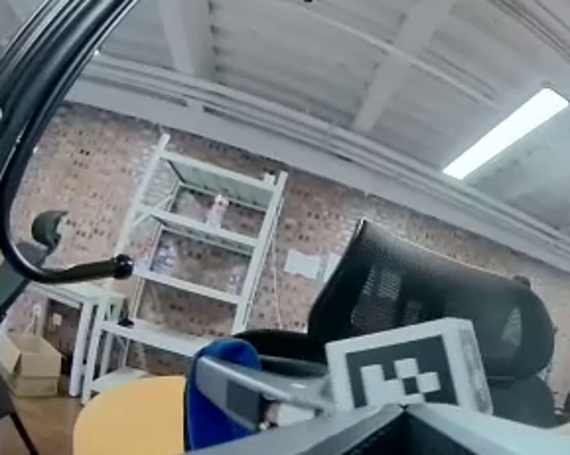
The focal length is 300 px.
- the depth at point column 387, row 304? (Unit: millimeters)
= 284
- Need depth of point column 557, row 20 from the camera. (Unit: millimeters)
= 1105
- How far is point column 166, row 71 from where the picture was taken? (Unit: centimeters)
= 269.0
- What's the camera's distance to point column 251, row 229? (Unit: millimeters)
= 2914
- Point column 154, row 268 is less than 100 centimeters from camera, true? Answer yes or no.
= no
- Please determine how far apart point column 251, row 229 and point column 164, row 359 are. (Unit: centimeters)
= 138.4
